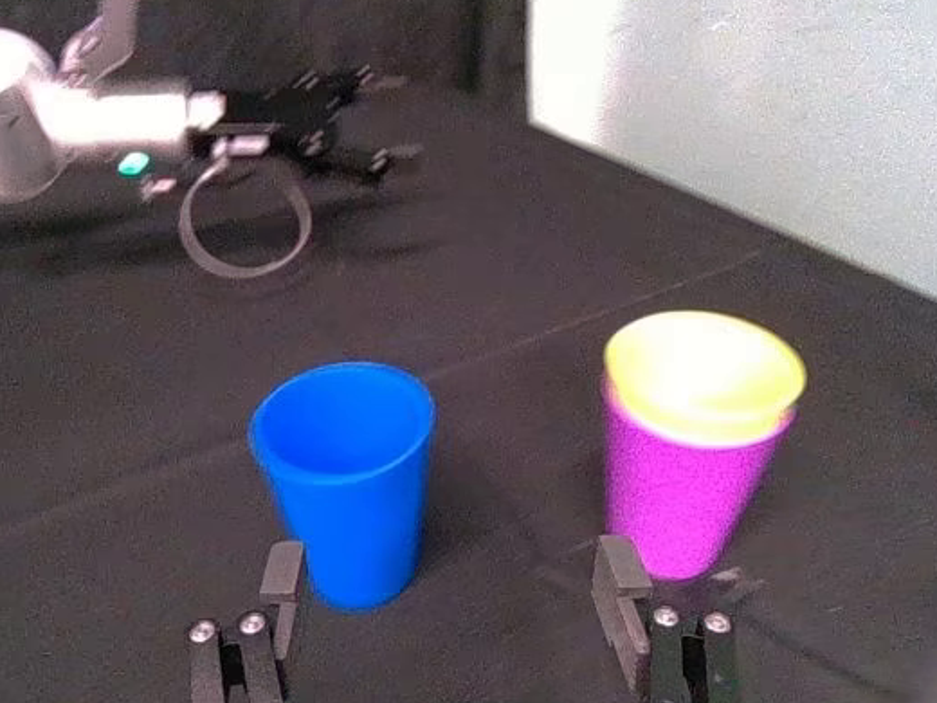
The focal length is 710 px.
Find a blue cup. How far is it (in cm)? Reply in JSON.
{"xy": [345, 478], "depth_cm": 22.7}
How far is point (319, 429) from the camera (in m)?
0.29
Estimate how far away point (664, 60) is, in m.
0.94
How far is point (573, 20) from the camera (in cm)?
106.6
